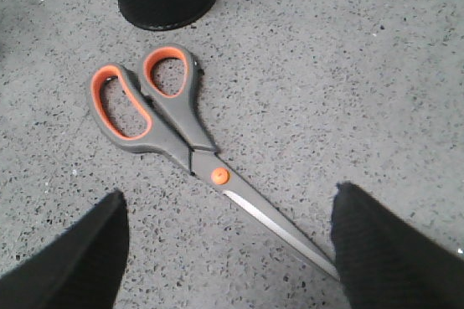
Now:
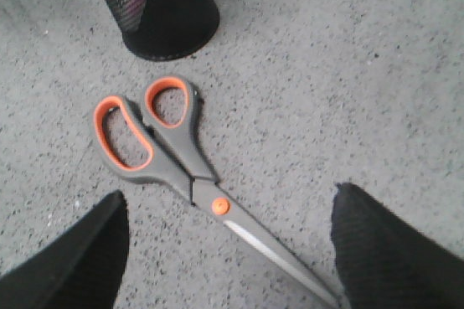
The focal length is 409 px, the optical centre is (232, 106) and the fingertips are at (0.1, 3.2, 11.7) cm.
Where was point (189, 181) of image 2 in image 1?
[188, 151]
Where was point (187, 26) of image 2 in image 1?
out of view
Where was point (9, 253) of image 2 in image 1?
[6, 219]
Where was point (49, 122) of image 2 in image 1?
[46, 91]
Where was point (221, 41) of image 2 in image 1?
[222, 11]
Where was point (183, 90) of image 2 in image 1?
[182, 61]
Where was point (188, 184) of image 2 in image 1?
[188, 154]
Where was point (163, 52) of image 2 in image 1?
[162, 21]
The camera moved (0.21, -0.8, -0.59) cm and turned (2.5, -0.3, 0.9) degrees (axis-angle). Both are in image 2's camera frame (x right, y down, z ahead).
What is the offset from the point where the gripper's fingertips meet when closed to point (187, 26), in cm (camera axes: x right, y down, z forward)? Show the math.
In image 1: out of view, so can't triangulate
Depth ≈ 31.2 cm
Right of the camera = (x - centre x) · depth / focal length = (187 - 232) · 31.2 / 409 = -3.4 cm
Down from the camera = (y - centre y) · depth / focal length = (26 - 106) · 31.2 / 409 = -6.1 cm
From the fingertips = (right, down, depth) - fingertips = (-3.4, -6.1, 31.2) - (0.1, 3.2, 11.7) = (-3.5, -9.3, 19.5) cm
Between the fingers? no
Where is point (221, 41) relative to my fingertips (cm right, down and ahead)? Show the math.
In image 1: (222, 11)
Lens distortion: small
Without the rotation = (222, 11) rotated by (-2.5, 0.3, -0.9) degrees = (223, 30)
Parallax in y = 30 - 41 = -11 px
Pixels from centre = 30 - 106 = -76 px
Depth = (focal length · move down - pixels from centre · move ahead) / parallax = (409 · (-0.8) - (-76) · (-0.59)) / (-11) = (-327.2 - 44.84) / (-11) = -372.04 / (-11) = 33.8 cm
Right of the camera = (x - centre x) · depth / focal length = (221 - 232) · 33.8 / 409 = -0.9 cm
Down from the camera = (y - centre y) · depth / focal length = (41 - 106) · 33.8 / 409 = -5.4 cm
From the fingertips = (right, down, depth) - fingertips = (-0.9, -5.4, 33.8) - (0.1, 3.2, 11.7) = (-1.0, -8.6, 22.1) cm
Between the fingers? no
